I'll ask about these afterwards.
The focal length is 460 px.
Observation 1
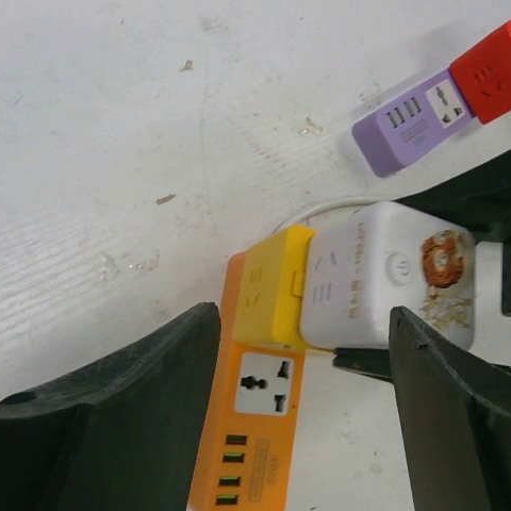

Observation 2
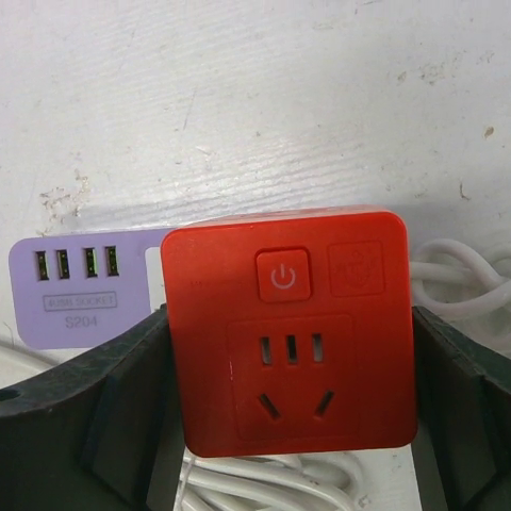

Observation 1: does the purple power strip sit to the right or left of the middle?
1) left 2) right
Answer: 2)
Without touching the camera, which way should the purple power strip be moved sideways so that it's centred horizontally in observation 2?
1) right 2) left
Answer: 1)
